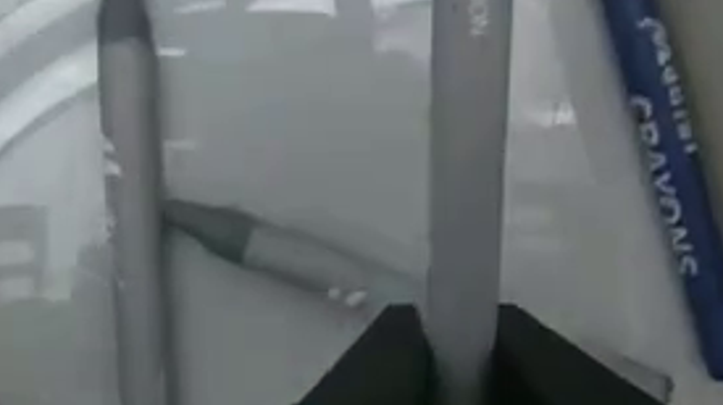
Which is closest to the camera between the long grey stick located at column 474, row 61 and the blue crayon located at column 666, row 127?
The long grey stick

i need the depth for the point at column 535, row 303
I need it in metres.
0.142 metres

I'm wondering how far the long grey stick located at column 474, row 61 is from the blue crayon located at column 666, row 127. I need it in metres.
0.072 metres

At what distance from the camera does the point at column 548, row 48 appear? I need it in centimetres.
13.8 centimetres

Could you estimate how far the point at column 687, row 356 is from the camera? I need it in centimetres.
14.5 centimetres

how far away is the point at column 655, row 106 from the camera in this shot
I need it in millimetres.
138 millimetres

